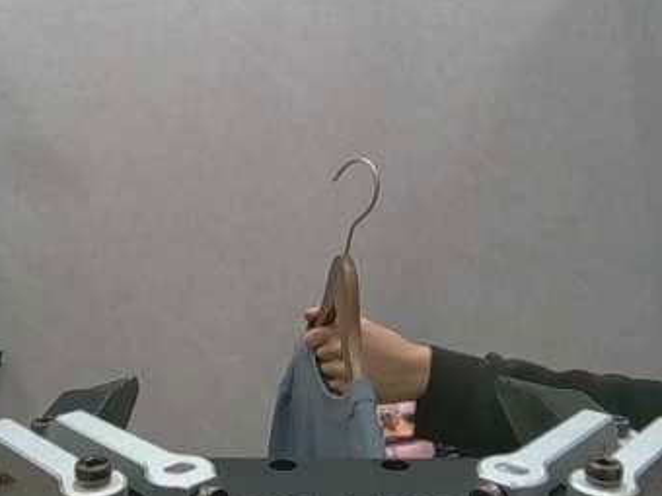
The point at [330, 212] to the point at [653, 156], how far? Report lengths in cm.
85.7 cm

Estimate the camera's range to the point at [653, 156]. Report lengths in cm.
202.3 cm

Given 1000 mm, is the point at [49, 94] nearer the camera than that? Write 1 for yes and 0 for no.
0

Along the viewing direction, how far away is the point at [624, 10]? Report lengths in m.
2.101 m

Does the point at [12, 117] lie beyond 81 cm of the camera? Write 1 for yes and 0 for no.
1

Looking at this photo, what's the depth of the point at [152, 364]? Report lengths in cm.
185.7 cm

